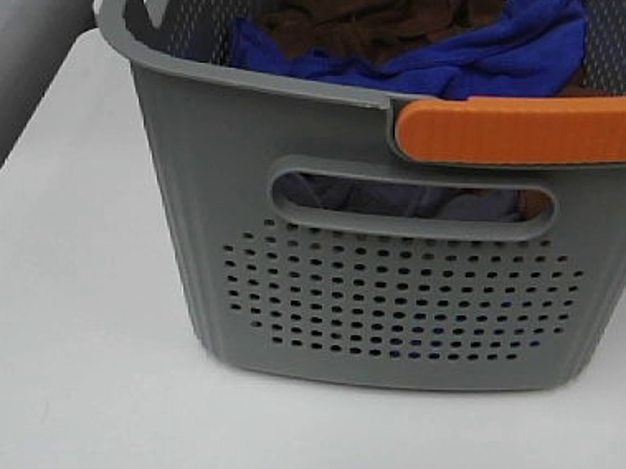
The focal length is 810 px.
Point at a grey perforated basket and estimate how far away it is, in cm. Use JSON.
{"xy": [301, 293], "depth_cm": 39.3}
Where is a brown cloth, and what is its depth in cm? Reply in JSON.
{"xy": [374, 25], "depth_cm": 60.1}
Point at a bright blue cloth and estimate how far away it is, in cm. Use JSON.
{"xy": [529, 53], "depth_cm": 56.2}
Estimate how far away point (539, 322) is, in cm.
40.7
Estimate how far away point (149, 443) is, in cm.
42.4
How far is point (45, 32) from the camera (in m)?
0.664
